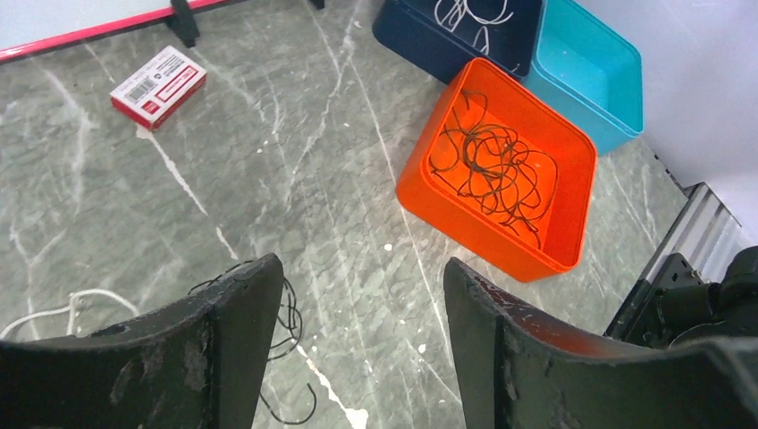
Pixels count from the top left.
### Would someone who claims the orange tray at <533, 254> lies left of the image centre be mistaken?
Yes.

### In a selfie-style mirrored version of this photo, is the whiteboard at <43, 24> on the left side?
No.

